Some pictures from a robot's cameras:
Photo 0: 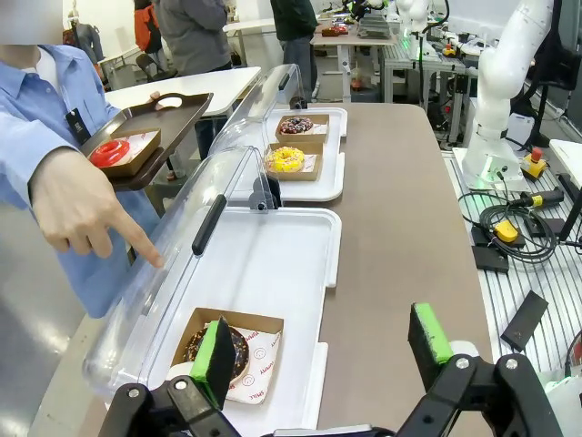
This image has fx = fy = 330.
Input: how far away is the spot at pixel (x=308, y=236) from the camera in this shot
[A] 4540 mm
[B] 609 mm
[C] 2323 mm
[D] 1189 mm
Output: [B] 609 mm
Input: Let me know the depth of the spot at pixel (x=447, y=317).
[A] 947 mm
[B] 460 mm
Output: [B] 460 mm
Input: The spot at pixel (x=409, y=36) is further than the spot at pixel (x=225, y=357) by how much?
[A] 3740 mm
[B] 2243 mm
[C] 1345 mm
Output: [B] 2243 mm
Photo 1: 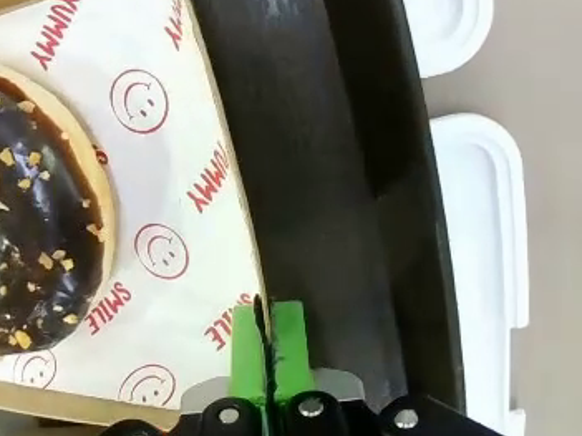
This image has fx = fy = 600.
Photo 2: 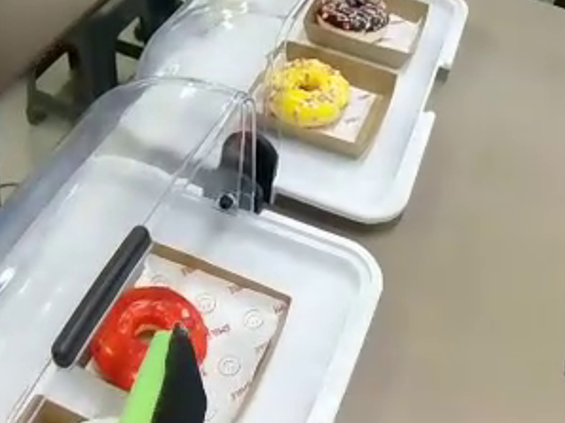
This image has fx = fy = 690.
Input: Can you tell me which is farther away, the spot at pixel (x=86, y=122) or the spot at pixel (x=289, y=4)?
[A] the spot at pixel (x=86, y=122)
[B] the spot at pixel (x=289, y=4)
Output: [B] the spot at pixel (x=289, y=4)
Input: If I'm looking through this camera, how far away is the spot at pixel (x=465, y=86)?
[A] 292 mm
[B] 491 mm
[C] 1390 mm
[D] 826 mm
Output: [D] 826 mm
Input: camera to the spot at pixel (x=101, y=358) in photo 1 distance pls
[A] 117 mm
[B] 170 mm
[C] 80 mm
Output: [B] 170 mm
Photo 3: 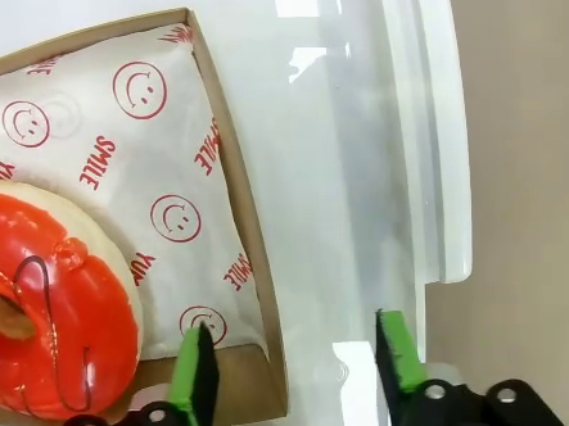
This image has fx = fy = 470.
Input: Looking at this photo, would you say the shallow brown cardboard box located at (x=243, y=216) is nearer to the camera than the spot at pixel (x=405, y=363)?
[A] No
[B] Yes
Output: [A] No
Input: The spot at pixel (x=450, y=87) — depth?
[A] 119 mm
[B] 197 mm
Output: [A] 119 mm
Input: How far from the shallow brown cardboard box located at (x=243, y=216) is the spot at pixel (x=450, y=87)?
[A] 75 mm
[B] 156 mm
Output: [A] 75 mm
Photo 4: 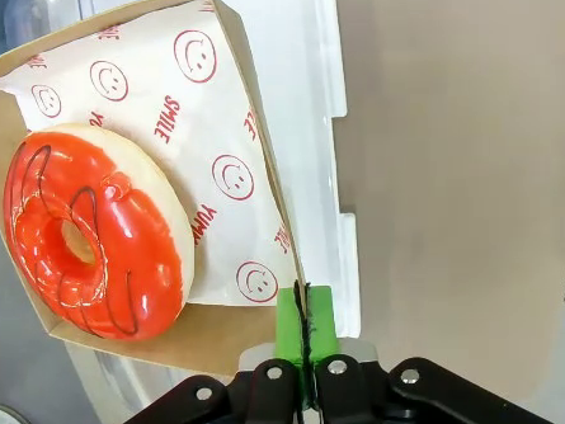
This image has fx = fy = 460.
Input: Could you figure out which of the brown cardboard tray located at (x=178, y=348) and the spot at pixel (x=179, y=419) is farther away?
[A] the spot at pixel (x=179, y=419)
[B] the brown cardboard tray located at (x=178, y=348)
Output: [B] the brown cardboard tray located at (x=178, y=348)
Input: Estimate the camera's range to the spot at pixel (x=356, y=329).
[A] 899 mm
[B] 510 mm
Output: [B] 510 mm
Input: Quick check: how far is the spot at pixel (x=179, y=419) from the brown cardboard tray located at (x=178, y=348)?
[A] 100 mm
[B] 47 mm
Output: [A] 100 mm
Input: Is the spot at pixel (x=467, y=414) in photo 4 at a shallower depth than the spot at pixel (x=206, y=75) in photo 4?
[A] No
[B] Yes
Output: [B] Yes
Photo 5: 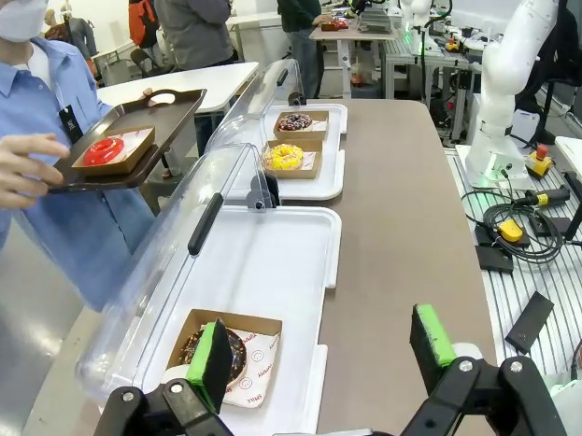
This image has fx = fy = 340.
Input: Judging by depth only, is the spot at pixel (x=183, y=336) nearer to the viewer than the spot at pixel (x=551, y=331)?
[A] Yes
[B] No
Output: [A] Yes
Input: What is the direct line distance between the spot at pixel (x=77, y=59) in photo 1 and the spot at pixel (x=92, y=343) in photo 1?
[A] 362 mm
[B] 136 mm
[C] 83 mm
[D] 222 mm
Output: [C] 83 mm
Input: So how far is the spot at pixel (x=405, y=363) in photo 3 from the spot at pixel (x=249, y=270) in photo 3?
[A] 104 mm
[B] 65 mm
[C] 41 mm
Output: [B] 65 mm
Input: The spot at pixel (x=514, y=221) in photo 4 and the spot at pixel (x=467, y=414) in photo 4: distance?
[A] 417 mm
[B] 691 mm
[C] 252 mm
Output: [A] 417 mm
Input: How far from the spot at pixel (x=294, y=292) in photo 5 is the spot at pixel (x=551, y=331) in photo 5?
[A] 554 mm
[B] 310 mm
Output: [A] 554 mm
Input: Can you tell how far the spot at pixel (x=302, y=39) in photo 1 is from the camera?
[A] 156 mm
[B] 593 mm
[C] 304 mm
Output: [A] 156 mm
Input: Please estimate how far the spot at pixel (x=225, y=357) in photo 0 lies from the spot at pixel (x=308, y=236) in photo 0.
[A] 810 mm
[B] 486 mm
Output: [B] 486 mm
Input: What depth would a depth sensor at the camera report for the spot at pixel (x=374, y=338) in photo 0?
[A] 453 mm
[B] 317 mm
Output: [A] 453 mm
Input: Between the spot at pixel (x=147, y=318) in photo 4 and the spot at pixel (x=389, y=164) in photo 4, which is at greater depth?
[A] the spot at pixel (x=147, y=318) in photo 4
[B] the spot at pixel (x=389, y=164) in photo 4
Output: [B] the spot at pixel (x=389, y=164) in photo 4
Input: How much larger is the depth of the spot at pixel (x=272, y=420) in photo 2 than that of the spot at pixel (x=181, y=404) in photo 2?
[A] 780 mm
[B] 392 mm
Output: [B] 392 mm
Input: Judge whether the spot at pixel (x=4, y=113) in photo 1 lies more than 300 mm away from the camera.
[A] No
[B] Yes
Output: [A] No
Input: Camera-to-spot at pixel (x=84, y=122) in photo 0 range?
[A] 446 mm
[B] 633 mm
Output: [B] 633 mm
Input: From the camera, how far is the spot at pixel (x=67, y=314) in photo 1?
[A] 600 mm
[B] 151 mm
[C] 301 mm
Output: [B] 151 mm
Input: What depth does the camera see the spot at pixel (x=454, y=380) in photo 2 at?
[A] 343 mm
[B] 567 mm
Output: [B] 567 mm
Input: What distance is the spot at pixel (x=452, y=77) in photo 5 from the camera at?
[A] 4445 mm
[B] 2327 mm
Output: [B] 2327 mm
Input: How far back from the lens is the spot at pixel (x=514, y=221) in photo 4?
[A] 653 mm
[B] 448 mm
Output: [B] 448 mm
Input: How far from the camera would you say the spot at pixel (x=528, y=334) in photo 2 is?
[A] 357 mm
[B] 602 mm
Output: [B] 602 mm
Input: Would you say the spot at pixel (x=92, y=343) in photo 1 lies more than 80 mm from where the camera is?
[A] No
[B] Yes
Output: [B] Yes
